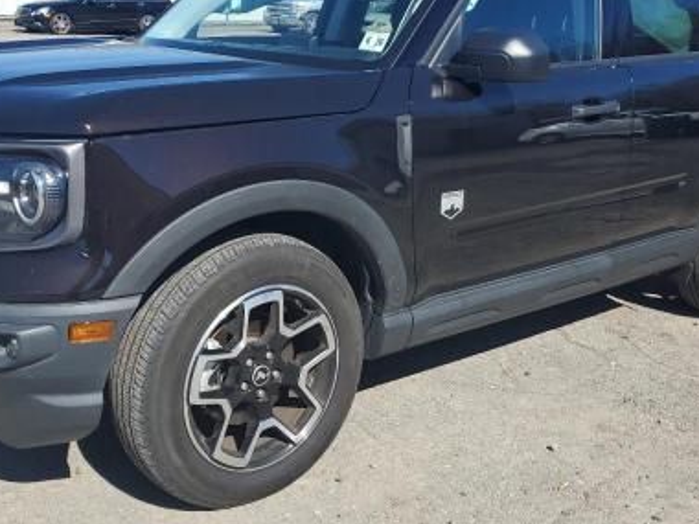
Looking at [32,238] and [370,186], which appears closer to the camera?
[32,238]

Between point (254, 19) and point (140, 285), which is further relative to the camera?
point (254, 19)

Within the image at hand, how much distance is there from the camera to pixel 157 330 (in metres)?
2.75

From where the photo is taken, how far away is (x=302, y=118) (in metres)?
2.98

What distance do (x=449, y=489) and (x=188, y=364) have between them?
105 centimetres

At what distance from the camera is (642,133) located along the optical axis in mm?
4129

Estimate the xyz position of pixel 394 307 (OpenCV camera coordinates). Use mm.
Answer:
(158, 160, 3381)

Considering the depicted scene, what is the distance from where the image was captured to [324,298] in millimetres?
3126

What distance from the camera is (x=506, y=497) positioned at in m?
3.29

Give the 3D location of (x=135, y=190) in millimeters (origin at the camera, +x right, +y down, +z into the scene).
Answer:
(-594, -199, 2613)

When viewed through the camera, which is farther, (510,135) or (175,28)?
(175,28)

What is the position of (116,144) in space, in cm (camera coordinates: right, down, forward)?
(-64, -32, 258)

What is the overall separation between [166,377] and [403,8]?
161cm

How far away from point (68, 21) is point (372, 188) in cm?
2590

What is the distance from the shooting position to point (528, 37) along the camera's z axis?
3280mm

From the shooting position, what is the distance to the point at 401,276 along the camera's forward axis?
10.9ft

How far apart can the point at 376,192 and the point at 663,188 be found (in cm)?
179

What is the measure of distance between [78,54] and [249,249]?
1.21m

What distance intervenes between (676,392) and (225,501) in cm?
215

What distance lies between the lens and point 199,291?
2.79 metres

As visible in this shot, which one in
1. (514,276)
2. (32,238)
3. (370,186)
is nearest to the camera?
(32,238)

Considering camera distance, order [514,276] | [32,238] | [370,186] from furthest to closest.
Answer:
[514,276] > [370,186] > [32,238]

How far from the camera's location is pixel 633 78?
13.4 feet
